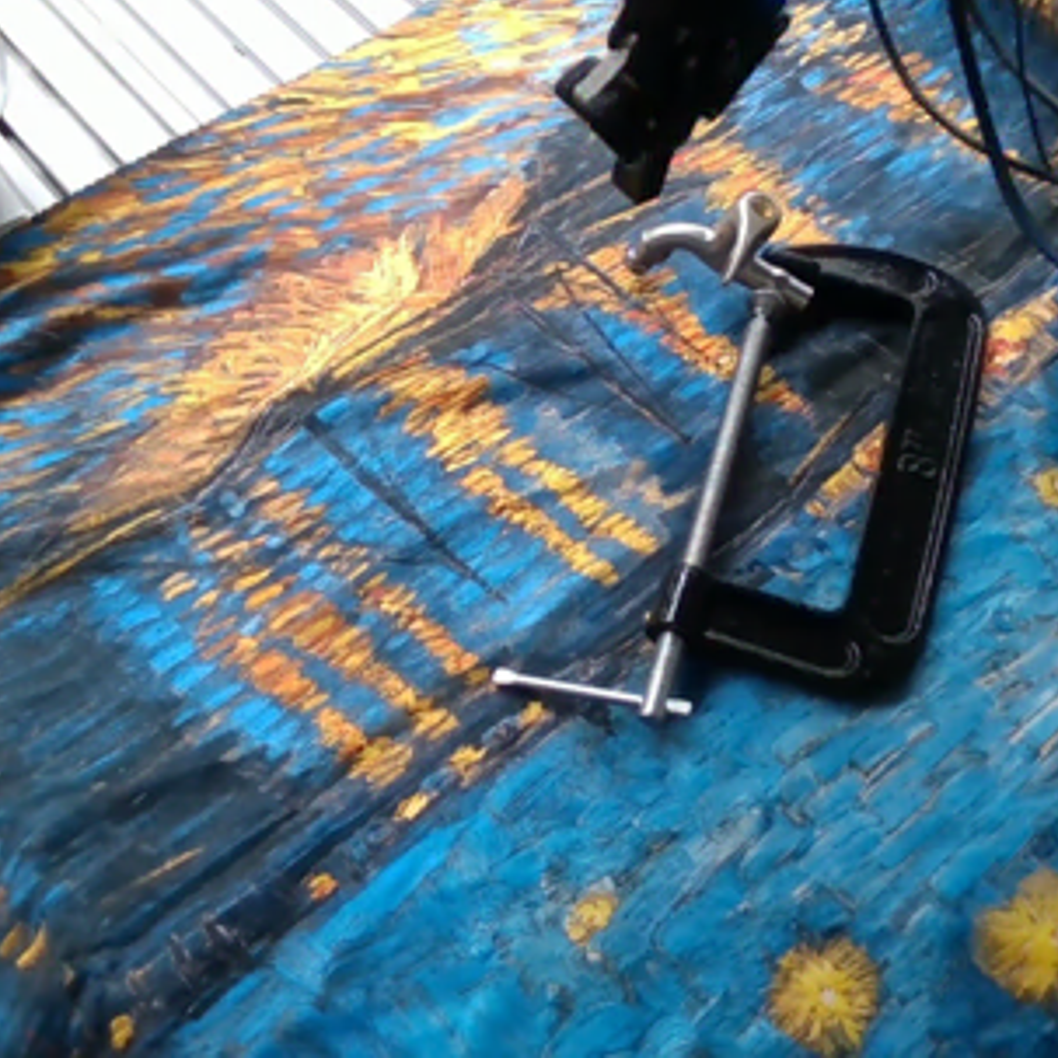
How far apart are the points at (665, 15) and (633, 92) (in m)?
0.06
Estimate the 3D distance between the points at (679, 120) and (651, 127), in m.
0.02
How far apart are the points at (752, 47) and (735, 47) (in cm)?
3.5
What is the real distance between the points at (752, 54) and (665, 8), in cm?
9.2
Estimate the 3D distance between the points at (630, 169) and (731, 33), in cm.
8.6
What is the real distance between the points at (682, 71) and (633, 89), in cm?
3.9
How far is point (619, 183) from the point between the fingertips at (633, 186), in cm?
1.7
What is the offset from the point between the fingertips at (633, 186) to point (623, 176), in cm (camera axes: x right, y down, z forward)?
-0.5, -0.2, -2.0
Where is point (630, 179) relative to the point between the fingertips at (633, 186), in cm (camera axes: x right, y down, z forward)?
-0.2, 0.0, -2.2
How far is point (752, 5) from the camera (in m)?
0.65
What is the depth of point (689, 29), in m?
0.69
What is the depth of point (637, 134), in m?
0.72
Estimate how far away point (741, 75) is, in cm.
74.4
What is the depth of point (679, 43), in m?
0.69
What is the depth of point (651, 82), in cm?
69.7
